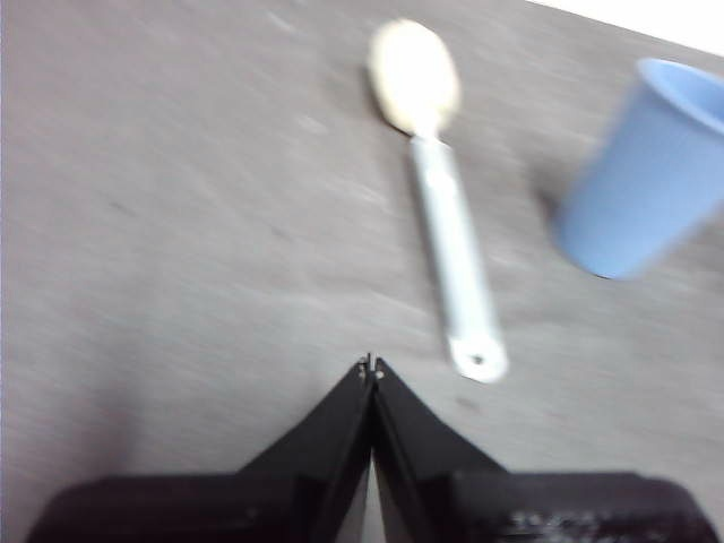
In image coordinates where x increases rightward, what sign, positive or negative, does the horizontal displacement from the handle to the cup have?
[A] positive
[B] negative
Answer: A
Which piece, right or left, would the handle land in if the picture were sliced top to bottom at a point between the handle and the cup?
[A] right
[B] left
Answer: B
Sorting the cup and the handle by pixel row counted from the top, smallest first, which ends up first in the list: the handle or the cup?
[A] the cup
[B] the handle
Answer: A
